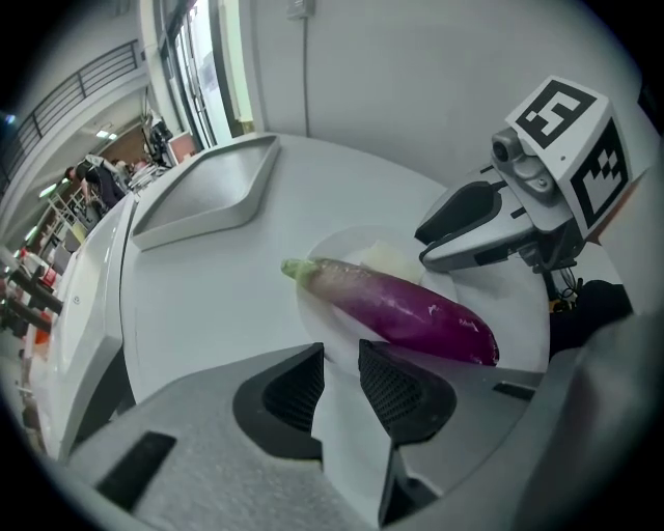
### In terms of depth, which comes first from the camera: the grey tray at (x=209, y=193) or the purple eggplant at (x=414, y=310)?
Of the grey tray at (x=209, y=193) and the purple eggplant at (x=414, y=310), the camera is closer to the purple eggplant.

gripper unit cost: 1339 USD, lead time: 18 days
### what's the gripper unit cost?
1339 USD

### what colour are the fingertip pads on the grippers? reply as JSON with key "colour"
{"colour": "black"}

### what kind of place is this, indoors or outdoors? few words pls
indoors, a large open room

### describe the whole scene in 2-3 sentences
A wrist or gripper camera looks down at a white table with a purple eggplant lying on a white plate. A second gripper with black and white square markers reaches in from the right, and a shallow tray sits toward the back left. Behind it are a plain wall, a glass door and a cluttered room with a railing above.

